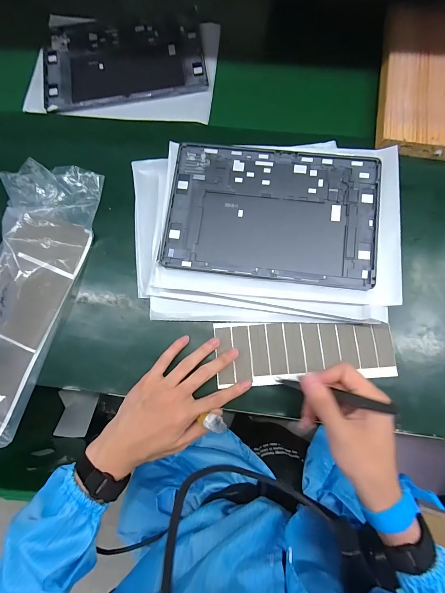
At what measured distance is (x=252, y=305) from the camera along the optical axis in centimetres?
36.9

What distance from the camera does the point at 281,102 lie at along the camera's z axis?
1.466 feet

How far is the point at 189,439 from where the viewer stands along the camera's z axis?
0.327 m

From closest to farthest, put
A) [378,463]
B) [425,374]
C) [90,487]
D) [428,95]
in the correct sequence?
[378,463], [90,487], [425,374], [428,95]

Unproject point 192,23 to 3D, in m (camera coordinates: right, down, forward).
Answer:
(-0.050, -0.455, 0.486)

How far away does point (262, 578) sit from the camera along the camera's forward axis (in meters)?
0.247

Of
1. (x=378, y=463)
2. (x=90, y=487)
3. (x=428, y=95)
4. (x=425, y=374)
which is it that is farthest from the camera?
(x=428, y=95)

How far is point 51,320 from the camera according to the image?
0.381 meters

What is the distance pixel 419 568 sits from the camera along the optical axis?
25.0 cm

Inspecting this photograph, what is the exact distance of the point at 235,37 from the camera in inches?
19.88

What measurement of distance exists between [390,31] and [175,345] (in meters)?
0.552

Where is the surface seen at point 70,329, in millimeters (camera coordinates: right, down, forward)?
(-200, 44, 382)

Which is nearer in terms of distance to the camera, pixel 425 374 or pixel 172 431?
pixel 172 431

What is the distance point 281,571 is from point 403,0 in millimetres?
745

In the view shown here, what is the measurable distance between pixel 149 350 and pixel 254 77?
1.475 ft

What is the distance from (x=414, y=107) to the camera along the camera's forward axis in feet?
1.303

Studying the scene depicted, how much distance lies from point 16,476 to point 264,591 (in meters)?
0.629

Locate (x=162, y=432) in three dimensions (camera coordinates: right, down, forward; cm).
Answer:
(-6.6, 14.8, 31.7)

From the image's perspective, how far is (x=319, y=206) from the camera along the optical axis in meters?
0.363

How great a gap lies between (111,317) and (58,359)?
0.085 meters

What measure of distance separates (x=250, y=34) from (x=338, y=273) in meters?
0.466
